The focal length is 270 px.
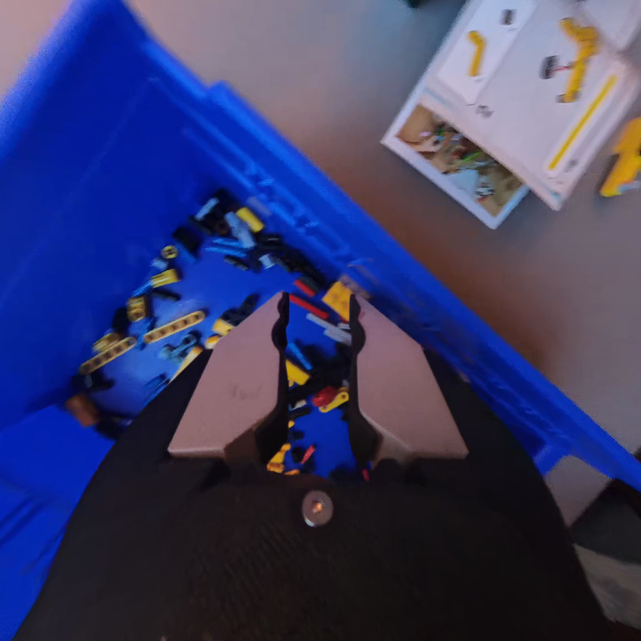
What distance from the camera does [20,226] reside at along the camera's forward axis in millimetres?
88

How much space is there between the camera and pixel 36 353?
5.28 inches

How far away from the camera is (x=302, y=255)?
6.83 inches

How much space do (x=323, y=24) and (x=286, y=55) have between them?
1.10 inches

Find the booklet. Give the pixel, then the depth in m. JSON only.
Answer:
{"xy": [520, 104], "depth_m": 0.138}

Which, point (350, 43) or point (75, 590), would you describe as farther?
point (350, 43)

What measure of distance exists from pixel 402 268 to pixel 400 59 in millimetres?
165

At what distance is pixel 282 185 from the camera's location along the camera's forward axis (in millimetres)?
98

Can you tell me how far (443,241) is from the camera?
19.1 centimetres

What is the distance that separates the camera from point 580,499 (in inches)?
9.87

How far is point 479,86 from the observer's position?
13.4 cm

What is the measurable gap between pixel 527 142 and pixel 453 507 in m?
0.18

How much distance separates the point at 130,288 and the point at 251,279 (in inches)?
2.86

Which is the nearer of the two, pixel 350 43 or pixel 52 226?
pixel 52 226

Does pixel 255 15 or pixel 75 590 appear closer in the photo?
pixel 75 590

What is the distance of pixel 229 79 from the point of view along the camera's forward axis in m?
0.16

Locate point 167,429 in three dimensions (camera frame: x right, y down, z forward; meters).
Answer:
(-0.038, 0.027, 0.068)

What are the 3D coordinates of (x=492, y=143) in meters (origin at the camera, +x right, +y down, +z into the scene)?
(0.089, -0.092, 0.140)

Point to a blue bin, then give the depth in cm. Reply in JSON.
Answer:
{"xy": [104, 166], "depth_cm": 9.8}
